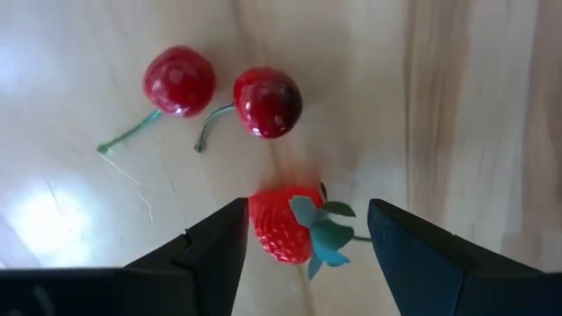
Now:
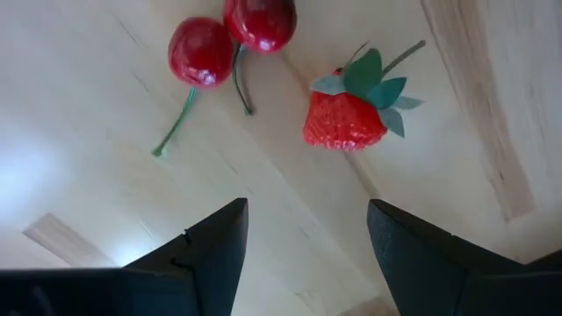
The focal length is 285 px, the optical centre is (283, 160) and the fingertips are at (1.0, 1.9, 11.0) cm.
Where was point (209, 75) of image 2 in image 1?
[179, 109]
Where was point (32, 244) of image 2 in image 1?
out of view
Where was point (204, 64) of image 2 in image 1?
[176, 98]
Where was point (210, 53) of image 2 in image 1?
[186, 90]
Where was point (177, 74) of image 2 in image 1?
[148, 92]
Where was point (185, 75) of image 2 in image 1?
[154, 98]
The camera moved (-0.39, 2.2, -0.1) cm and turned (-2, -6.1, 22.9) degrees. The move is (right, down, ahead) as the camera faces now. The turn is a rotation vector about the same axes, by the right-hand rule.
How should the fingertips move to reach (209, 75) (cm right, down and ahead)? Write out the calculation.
In image 1: (179, 109)
Lens distortion: small
Corrected for the turn = (179, 109) rotated by (2, 6.1, -22.9) degrees = (198, 138)
Shift in y = 138 - 75 = 63 px
Pixels from centre = 138 - 160 = -22 px
Depth = (focal length · move down - pixels from centre · move ahead) / shift = (285 · 2.2 - (-22) · (-0.1)) / 63 = (627 - 2.2) / 63 = 624.8 / 63 = 9.9 cm
Right of the camera = (x - centre x) · depth / focal length = (209 - 283) · 9.9 / 285 = -2.6 cm
Down from the camera = (y - centre y) · depth / focal length = (75 - 160) · 9.9 / 285 = -3.0 cm
Offset = (right, down, depth) - fingertips = (-2.6, -3.0, 9.9) - (1.0, 1.9, 11.0) = (-3.6, -4.9, -1.1) cm
Between the fingers? no
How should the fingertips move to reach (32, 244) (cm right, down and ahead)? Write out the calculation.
In image 1: out of view, so can't triangulate
Estimated depth ≈ 15.2 cm
Right of the camera ≈ -13.6 cm
Down from the camera ≈ 4.5 cm
Offset = (right, down, depth) - fingertips = (-13.6, 4.5, 15.2) - (1.0, 1.9, 11.0) = (-14.6, 2.6, 4.2) cm
Between the fingers? no
